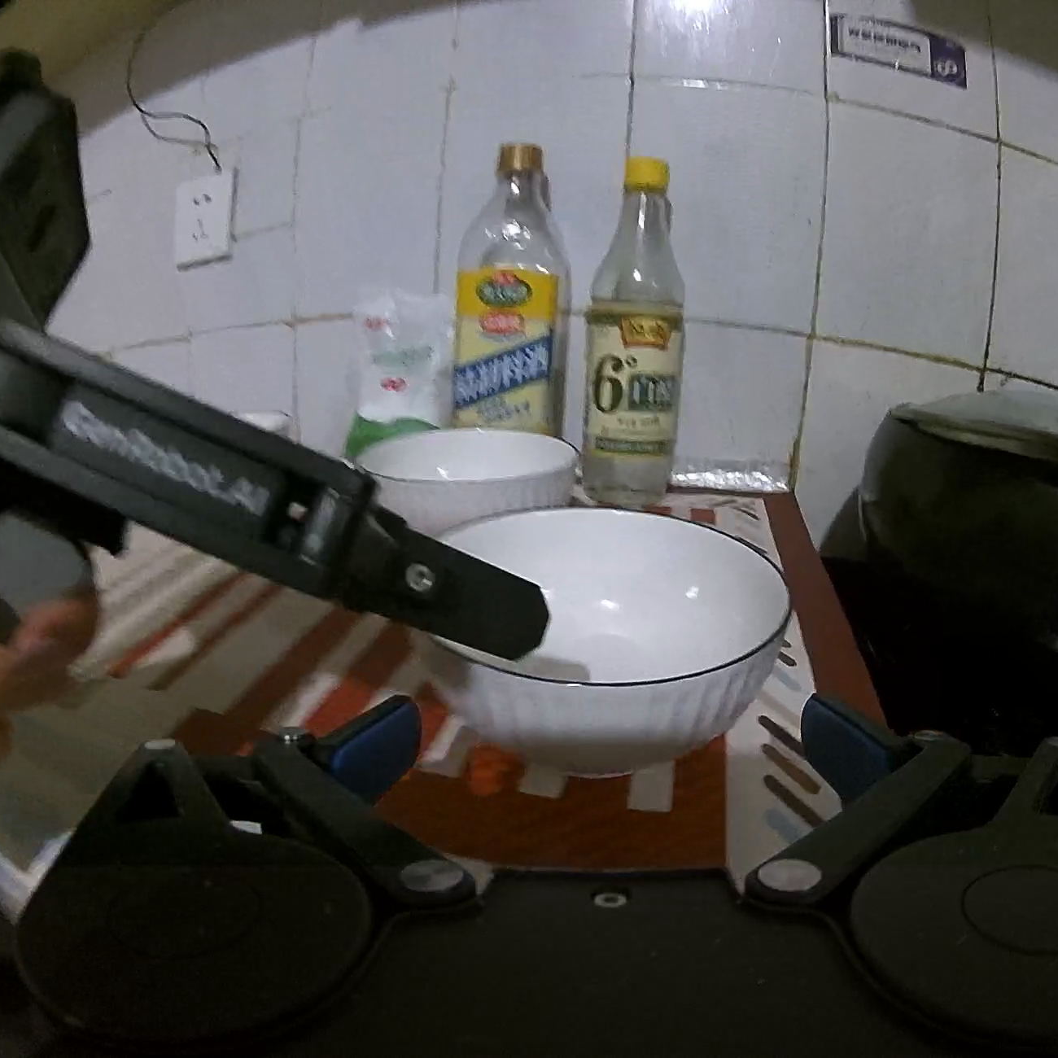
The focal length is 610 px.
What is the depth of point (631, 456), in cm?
41.1
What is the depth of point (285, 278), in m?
0.456
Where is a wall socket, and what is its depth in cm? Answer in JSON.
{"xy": [203, 203], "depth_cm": 42.2}
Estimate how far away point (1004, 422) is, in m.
0.250
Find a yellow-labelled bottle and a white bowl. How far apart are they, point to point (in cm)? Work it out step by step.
Yellow-labelled bottle: at (638, 291), depth ~ 37.4 cm
White bowl: at (669, 618), depth ~ 20.2 cm
Offset in the image plane ~ 19.9 cm
Depth offset = 37.4 - 20.2 = 17.2 cm
Distance = sqrt(offset in the image plane**2 + depth offset**2) = sqrt(19.9**2 + 17.2**2) = 26.3 cm
